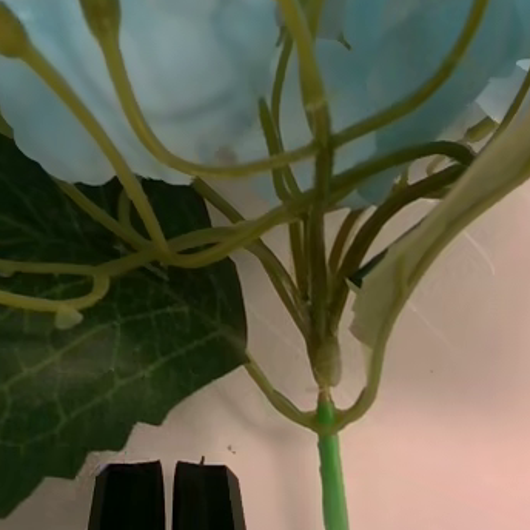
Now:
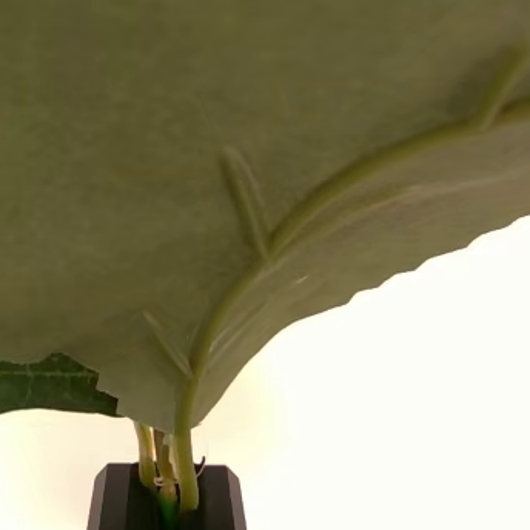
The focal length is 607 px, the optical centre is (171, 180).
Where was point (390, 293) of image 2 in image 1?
out of view
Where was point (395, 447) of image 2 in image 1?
out of view
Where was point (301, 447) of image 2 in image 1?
out of view
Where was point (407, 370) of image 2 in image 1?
out of view
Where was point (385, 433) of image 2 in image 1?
out of view
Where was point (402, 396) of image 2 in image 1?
out of view
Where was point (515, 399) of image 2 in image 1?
out of view
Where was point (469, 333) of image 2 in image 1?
out of view
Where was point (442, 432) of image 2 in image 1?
out of view
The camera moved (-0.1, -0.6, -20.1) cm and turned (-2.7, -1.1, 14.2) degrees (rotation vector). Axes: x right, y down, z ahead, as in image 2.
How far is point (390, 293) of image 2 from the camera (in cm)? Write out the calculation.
Match in image 1: out of view, so can't triangulate
Estimated depth ≈ 34.8 cm
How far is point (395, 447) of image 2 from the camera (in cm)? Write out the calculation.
Match in image 1: out of view, so can't triangulate
Estimated depth ≈ 33.9 cm
